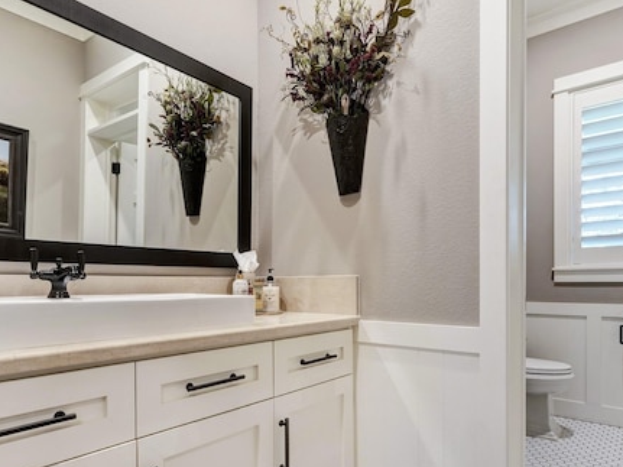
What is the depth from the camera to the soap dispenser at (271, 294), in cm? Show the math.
Edges: (270, 268), (271, 314)
Real size parallel to the image plane ≈ 19.3 cm
Size in pixels = √((271 - 270)² + (314 - 268)²) = 46 px
Focal length ≈ 430 px
Depth = focal length · real size / size in pixels = 430 · 19.3 / 46 = 180.4 cm
